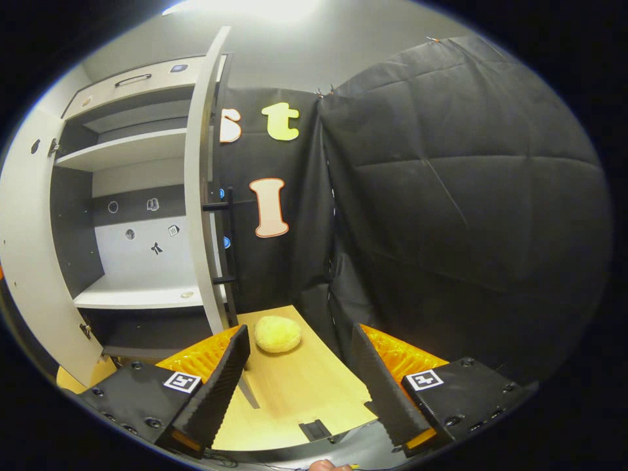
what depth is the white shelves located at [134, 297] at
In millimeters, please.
402 mm
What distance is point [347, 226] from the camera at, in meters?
1.039 m
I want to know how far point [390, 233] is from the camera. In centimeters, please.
74.8 cm
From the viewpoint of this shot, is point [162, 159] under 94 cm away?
Yes
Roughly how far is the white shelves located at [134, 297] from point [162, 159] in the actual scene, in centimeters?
45.1 cm
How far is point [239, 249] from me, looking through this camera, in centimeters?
93.3 cm
